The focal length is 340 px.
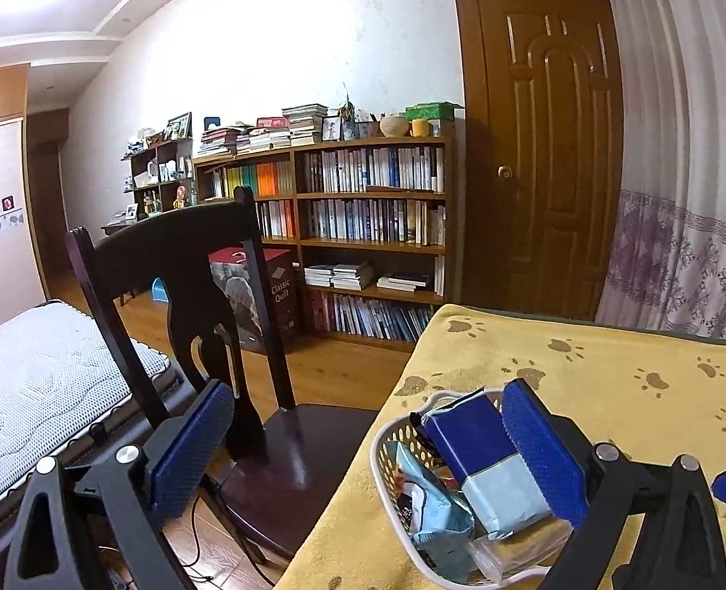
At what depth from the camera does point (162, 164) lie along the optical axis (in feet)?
7.095

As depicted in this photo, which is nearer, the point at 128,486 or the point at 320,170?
the point at 128,486

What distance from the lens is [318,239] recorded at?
5.864 ft

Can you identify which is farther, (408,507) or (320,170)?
(320,170)

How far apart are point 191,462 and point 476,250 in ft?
5.809

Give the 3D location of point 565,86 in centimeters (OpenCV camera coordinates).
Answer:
(98.9, -101.4, 118.5)

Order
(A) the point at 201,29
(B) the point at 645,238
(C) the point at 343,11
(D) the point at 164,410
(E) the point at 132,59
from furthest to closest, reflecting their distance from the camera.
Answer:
(E) the point at 132,59, (A) the point at 201,29, (C) the point at 343,11, (B) the point at 645,238, (D) the point at 164,410

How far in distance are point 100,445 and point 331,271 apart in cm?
139.8

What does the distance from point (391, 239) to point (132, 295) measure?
2.607 m

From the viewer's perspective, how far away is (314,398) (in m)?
1.495

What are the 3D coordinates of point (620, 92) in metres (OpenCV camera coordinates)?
(1.274, -0.991, 1.060)

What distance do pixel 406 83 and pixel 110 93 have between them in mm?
3344

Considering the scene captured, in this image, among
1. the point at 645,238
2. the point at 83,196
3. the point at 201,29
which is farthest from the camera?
the point at 83,196

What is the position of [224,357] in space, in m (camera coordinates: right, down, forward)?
(-0.272, 0.124, 0.616)

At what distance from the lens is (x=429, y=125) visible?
134.9 centimetres

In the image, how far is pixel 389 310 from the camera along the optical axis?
1.808 metres

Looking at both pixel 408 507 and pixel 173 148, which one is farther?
pixel 173 148

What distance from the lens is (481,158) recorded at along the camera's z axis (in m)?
1.502

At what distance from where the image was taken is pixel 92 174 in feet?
9.593

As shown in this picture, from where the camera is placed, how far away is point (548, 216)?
1.481m

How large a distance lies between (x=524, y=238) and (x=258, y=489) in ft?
5.228

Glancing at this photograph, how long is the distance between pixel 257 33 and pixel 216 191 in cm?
113.1

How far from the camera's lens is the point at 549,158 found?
4.497ft
